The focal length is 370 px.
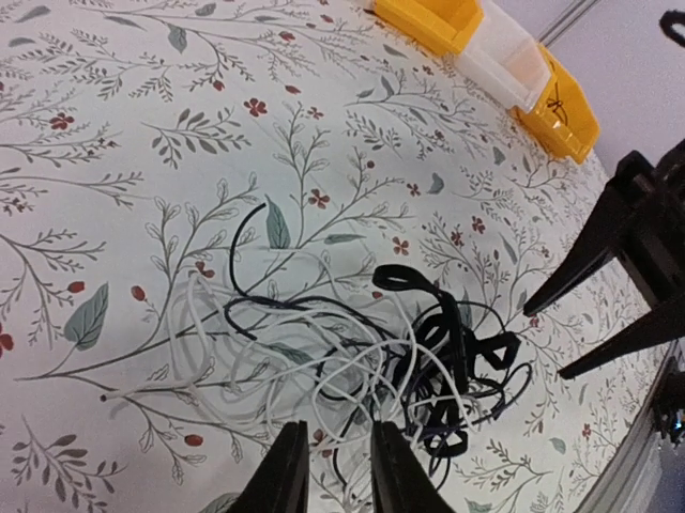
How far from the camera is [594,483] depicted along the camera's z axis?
0.241 m

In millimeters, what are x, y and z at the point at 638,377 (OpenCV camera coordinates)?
(401, 170, 355)

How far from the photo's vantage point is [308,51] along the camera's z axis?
284 mm

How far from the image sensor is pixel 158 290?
15.7 cm

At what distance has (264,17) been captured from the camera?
28.0 cm

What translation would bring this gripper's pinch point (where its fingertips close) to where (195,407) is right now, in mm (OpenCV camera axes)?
(-64, 18, 50)

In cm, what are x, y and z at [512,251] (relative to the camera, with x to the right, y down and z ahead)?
(15.3, 0.0, 30.0)

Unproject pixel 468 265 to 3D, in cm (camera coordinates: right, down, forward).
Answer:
(9.7, 1.1, 26.3)

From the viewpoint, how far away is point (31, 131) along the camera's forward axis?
0.489ft

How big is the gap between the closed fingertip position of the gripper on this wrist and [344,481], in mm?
91

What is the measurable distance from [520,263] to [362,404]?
20.4cm

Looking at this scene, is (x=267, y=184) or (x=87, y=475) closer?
(x=87, y=475)

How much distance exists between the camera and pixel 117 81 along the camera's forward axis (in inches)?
7.38

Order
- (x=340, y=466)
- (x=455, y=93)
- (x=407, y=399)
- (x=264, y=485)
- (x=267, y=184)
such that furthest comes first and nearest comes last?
(x=455, y=93)
(x=267, y=184)
(x=407, y=399)
(x=340, y=466)
(x=264, y=485)

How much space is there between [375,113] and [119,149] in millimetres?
198

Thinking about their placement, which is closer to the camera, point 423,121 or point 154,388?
point 154,388

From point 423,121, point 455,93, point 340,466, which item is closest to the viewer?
point 340,466

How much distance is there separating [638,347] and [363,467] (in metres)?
0.150

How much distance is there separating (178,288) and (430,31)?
0.380m

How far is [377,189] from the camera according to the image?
250 millimetres

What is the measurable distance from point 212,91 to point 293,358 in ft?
0.583

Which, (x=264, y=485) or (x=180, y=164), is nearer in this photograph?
(x=264, y=485)

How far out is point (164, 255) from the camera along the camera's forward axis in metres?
0.165

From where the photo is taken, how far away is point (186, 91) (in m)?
0.210

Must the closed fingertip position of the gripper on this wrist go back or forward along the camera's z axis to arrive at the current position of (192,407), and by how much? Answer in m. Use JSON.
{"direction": "forward", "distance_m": 0.050}

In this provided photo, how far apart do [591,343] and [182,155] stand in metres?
0.409

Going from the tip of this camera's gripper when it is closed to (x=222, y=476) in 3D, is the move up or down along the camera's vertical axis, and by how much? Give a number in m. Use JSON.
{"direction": "down", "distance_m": 0.048}
